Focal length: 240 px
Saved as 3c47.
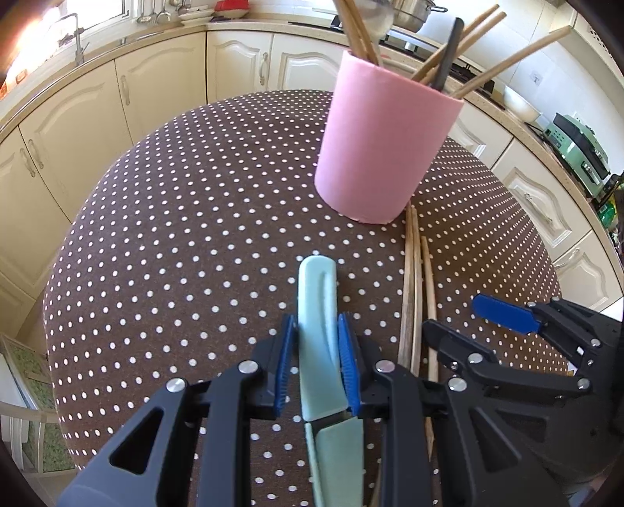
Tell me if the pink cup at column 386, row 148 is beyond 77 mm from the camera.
yep
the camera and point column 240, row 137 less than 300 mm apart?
yep
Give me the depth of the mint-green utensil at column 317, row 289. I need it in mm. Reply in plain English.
122 mm, roughly.
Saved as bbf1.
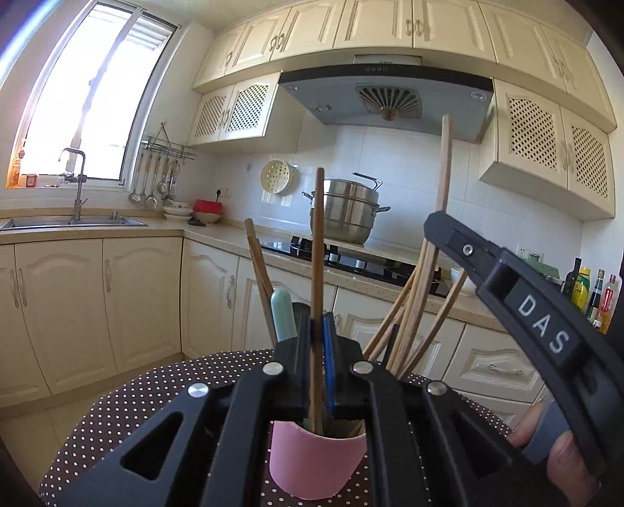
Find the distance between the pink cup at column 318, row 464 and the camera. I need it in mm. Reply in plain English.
Around 119 mm.
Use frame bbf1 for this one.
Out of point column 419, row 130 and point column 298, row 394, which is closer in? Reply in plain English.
Should be point column 298, row 394.
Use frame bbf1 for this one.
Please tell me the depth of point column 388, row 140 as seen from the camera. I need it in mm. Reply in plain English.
The camera is 1132 mm from point column 388, row 140.
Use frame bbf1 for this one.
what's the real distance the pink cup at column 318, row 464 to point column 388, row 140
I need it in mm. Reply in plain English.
My estimate is 1342 mm.
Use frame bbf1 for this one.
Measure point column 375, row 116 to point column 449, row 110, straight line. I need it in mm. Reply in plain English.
It comes to 411 mm.
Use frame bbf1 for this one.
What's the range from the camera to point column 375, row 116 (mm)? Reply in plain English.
Looks like 1050 mm.
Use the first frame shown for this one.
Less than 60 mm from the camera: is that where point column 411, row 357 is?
nope
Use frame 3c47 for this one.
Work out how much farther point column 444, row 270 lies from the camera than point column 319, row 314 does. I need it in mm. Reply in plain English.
Roughly 49 mm.
